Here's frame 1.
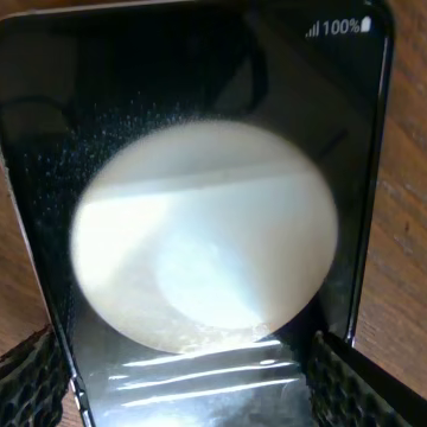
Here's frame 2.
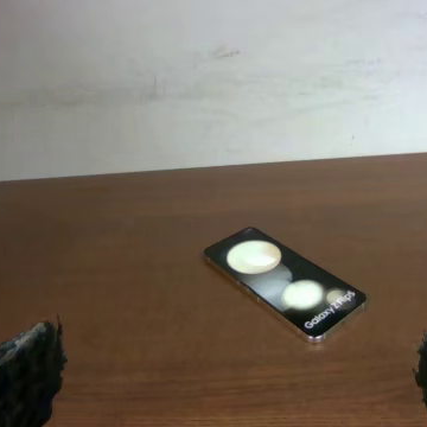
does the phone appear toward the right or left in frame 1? Left.
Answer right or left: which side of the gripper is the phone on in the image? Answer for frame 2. Right.
